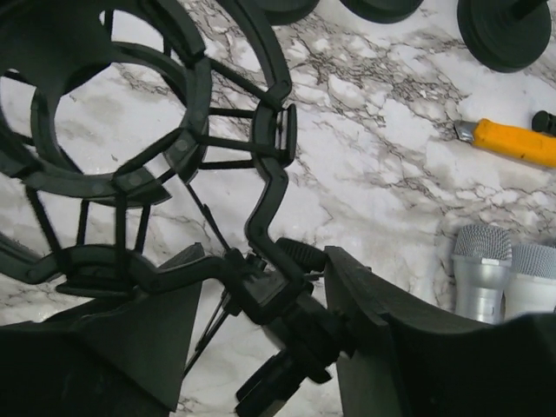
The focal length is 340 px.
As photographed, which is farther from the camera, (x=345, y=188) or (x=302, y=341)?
(x=345, y=188)

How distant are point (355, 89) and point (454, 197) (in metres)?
0.144

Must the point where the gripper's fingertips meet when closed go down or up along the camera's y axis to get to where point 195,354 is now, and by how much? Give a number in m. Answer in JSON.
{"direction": "down", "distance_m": 0.025}

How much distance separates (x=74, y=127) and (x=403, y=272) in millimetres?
301

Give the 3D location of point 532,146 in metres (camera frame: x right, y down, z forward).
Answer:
(0.254, -0.067, 0.339)

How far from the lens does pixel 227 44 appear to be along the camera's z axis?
0.288 m

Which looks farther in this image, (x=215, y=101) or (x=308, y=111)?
(x=308, y=111)

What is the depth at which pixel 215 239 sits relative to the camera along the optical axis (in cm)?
27.4

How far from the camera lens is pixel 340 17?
12.49 inches

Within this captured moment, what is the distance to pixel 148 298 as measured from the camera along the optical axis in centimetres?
8.8

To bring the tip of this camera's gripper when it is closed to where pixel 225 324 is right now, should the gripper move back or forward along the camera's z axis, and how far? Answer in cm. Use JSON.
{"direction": "forward", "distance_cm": 12.3}

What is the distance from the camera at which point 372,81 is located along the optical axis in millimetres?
321

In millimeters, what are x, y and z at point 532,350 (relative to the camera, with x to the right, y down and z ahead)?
(24, 13, 32)

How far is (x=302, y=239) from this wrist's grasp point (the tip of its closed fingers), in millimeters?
146

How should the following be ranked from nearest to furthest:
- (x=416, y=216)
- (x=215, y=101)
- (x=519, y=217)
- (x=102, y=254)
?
(x=102, y=254)
(x=215, y=101)
(x=416, y=216)
(x=519, y=217)

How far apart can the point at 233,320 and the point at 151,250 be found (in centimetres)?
8.5

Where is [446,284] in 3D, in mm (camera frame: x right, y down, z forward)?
(159, 69, 325)

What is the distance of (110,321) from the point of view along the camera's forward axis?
0.245ft

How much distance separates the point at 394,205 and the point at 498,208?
0.121 m

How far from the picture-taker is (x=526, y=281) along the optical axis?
30.4 cm

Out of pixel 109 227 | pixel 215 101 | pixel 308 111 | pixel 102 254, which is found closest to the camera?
pixel 102 254

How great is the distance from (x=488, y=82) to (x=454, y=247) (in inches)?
7.07

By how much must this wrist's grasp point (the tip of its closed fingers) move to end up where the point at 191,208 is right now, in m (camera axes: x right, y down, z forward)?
(-0.064, -0.022, 0.122)

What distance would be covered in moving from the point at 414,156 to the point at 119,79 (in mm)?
268

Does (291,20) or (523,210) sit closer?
(291,20)

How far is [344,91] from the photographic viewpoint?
1.025 ft

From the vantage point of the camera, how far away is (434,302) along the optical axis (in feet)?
1.049
